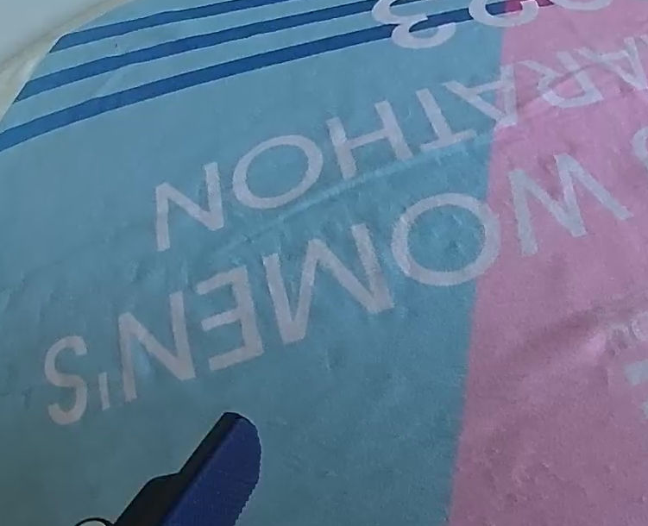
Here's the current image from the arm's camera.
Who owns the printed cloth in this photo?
The photo can't tell me that.
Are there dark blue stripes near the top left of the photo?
Yes, there are dark blue stripes there.
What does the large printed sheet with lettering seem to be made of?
It seems to be made of a soft, towel-like fabric.
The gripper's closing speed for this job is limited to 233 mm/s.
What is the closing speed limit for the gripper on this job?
233 mm/s.
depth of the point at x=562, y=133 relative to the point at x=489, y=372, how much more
4.8 cm
